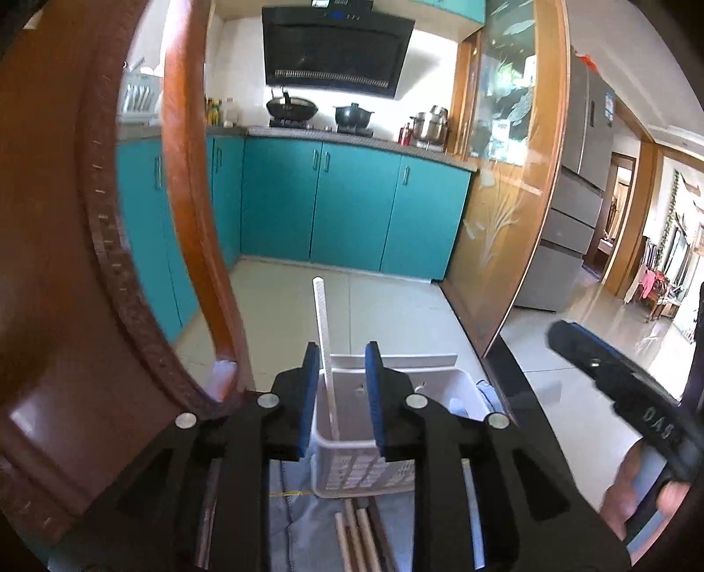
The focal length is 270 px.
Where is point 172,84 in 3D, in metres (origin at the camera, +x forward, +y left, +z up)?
(0.140, 0.135, 0.161)

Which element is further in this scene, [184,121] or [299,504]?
[299,504]

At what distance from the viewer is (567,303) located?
1547 millimetres

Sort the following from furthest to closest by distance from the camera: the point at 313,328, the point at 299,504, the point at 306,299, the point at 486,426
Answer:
the point at 306,299 > the point at 313,328 > the point at 299,504 > the point at 486,426

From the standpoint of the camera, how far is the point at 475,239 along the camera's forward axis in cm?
130.9

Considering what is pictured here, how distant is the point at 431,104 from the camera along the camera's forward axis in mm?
1547

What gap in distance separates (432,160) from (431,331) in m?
0.896

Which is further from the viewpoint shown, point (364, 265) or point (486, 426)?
point (364, 265)

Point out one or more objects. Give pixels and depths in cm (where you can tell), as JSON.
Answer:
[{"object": "carved wooden chair", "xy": [88, 264]}, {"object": "white chopstick", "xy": [324, 352]}, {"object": "blue cloth", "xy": [291, 519]}, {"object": "white plastic utensil basket", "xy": [352, 467], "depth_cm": 18.3}]

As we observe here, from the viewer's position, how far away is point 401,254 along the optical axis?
5.137 ft

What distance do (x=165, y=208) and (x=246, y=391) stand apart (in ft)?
2.272

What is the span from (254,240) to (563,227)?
194.5 cm

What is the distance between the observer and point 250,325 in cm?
108.5

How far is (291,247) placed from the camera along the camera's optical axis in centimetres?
154.3

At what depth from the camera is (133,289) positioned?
124 millimetres

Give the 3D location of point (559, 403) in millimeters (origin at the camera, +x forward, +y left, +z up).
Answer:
(868, -1030, -559)

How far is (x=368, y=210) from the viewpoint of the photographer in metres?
1.436

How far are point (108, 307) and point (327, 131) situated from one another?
1.423 metres
